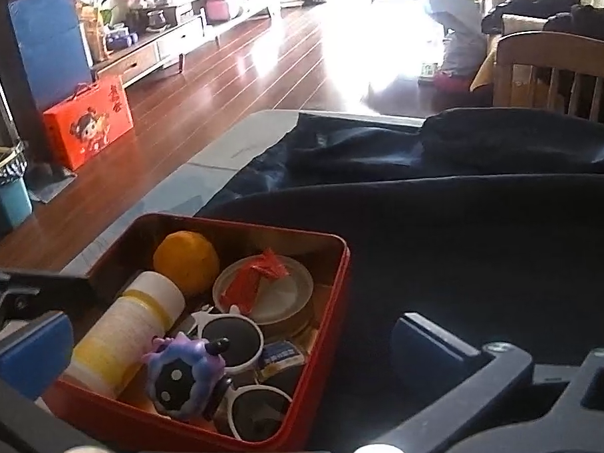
Sorting detections by x ascending, would the yellow ball come after or before an object sitting exactly at the image centre? Before.
If the camera were level and pointing due south, would the dark blue cloth located at (545, 227) be toward the west or east? West.
